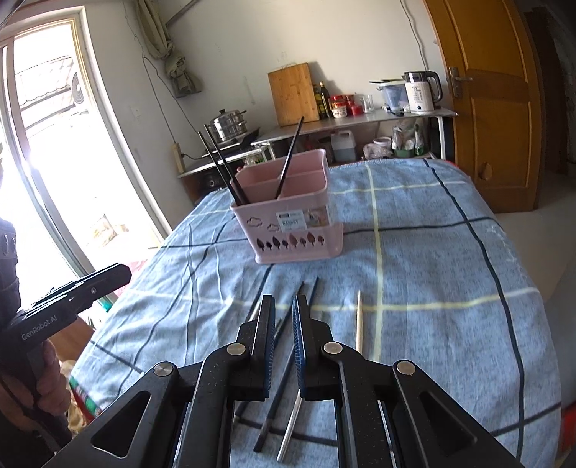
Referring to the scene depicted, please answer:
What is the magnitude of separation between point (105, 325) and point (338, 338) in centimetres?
46.5

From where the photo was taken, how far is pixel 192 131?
66.02 inches

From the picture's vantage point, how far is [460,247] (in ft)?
0.887

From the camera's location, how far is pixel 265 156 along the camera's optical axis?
134.9cm

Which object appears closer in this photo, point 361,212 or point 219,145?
point 361,212

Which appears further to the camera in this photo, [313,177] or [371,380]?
[313,177]

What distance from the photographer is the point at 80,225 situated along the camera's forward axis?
8.848 ft

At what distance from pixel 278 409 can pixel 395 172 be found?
53.9cm

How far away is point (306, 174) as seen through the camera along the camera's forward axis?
33.5 cm

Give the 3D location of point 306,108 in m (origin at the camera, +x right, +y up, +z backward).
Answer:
(0.129, 0.870, -1.471)

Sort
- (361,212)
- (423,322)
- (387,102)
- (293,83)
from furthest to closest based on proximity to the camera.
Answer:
(293,83), (387,102), (361,212), (423,322)

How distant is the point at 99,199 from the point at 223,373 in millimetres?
3934

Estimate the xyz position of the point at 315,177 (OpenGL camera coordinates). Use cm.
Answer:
(3.9, 8.2, -33.4)

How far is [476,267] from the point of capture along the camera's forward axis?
235 mm

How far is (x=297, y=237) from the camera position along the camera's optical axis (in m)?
0.350

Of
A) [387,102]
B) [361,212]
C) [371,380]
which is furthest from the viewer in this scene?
[387,102]

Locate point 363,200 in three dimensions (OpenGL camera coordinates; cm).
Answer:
(15.2, 6.8, -45.9)

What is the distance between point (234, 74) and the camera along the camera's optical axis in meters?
1.483

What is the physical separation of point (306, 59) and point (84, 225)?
3885 mm

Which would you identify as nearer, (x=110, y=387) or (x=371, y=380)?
(x=371, y=380)

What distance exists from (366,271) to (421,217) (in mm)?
156

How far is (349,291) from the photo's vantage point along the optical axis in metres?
0.286

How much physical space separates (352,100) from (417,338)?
5.274 feet
